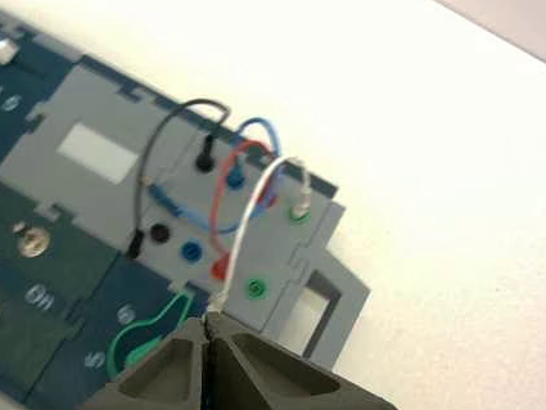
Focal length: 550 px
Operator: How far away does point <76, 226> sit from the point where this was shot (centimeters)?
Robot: ~32.8cm
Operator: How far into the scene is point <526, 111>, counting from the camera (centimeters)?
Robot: ~52.3cm
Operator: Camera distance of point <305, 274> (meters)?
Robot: ~0.344m
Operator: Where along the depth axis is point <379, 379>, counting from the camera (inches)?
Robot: ~16.4in
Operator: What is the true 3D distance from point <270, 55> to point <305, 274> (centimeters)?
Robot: ~23.4cm
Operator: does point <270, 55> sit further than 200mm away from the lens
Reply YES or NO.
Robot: YES
